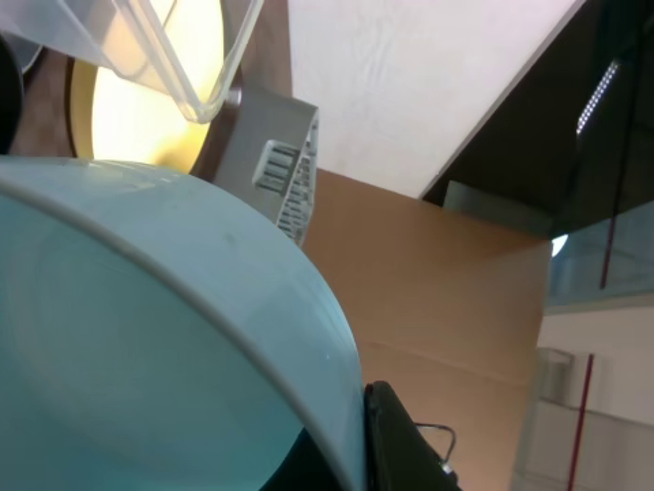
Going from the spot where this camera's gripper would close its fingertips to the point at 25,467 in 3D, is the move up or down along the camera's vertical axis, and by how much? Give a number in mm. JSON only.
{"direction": "down", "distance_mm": 23}

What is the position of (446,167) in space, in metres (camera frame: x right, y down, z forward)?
(0.282, -0.184, 1.027)

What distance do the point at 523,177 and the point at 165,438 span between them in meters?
1.381

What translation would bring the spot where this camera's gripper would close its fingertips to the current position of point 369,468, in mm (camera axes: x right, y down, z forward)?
(2, 2, -25)

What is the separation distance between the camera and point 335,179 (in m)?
1.224

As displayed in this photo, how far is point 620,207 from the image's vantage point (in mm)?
2065

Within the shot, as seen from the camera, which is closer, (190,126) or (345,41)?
(190,126)

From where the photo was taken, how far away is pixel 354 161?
112.9cm

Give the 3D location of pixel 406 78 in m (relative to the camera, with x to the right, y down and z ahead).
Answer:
(0.137, -0.284, 0.746)

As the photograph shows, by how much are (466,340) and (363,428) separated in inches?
45.09

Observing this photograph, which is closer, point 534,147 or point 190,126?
point 190,126

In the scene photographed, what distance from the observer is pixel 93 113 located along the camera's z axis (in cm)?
27.8

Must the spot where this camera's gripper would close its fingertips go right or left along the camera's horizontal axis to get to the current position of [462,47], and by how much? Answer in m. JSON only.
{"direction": "right", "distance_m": 0.193}

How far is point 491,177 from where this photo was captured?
1320 mm

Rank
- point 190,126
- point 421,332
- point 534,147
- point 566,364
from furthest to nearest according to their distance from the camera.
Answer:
point 566,364, point 534,147, point 421,332, point 190,126

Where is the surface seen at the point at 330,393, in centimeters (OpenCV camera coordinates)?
(0.1, 2.2, 6.7)

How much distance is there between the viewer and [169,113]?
0.383 m

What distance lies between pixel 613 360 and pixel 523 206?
60.78 inches

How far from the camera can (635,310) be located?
2.180 meters

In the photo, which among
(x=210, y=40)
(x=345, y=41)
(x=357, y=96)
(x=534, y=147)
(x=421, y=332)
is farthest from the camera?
(x=534, y=147)

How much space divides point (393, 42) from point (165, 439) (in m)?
0.661

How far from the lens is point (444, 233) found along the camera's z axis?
1202mm

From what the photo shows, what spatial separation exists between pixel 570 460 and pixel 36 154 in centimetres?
323.0

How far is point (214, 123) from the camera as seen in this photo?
0.498 meters

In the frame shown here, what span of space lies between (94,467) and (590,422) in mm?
3029

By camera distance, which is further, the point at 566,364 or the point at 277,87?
the point at 566,364

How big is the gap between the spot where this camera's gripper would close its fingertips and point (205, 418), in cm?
6.8
